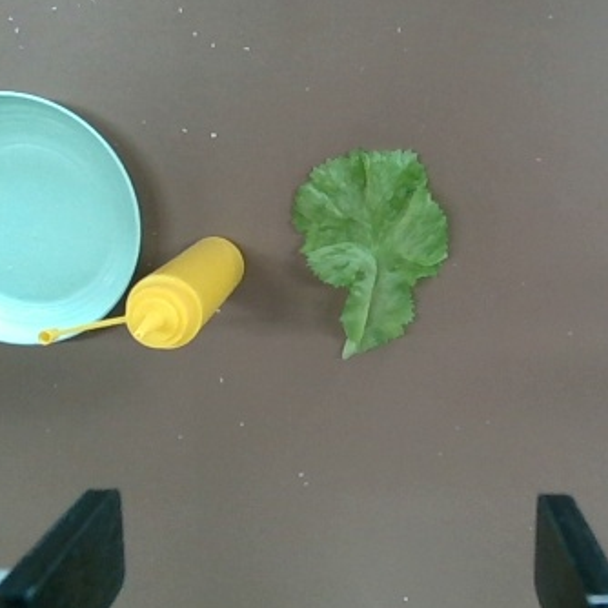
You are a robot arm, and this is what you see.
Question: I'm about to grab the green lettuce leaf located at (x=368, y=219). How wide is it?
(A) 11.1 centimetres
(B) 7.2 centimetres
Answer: (A)

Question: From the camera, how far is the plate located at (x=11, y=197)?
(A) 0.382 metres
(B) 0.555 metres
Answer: (B)

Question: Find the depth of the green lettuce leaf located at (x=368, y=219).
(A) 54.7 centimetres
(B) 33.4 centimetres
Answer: (A)

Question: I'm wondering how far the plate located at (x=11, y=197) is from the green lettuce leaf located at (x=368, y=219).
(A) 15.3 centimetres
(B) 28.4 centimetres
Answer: (B)

